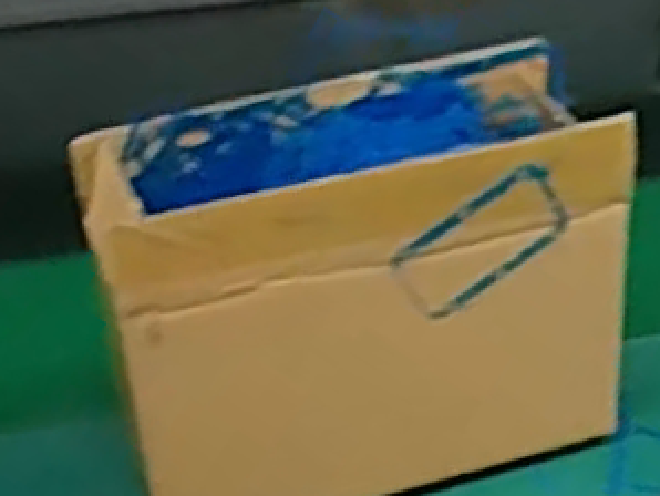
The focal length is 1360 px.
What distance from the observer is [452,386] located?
518 millimetres

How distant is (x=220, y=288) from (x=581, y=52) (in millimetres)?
1220

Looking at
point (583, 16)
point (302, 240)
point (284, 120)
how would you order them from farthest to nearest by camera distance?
point (583, 16)
point (284, 120)
point (302, 240)

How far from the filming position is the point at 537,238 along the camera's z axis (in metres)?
0.495

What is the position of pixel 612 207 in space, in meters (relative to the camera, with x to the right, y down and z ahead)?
(0.105, -0.015, 0.502)

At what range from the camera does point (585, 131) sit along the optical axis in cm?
48.0

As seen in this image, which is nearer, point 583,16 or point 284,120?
point 284,120

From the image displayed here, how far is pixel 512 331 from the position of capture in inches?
20.14

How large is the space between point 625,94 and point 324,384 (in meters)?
1.195

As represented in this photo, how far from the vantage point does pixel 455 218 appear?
478 mm

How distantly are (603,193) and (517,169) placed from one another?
0.041 metres

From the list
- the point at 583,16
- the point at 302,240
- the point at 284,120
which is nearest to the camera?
the point at 302,240

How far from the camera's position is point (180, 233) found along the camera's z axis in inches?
17.82

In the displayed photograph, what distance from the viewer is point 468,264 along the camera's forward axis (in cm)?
49.2

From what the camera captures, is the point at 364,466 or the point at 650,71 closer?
the point at 364,466

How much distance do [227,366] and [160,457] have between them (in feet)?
0.150

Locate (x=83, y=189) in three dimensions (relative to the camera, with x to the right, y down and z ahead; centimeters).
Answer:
(-9.0, -2.1, 50.0)

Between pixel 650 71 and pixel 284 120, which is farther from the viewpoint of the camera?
pixel 650 71

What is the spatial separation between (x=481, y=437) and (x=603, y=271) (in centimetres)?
8.2

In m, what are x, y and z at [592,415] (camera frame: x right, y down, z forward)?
(0.106, 0.068, 0.544)

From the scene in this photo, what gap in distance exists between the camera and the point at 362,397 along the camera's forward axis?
510 millimetres

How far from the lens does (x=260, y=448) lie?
511 mm

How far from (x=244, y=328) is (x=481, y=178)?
98 millimetres
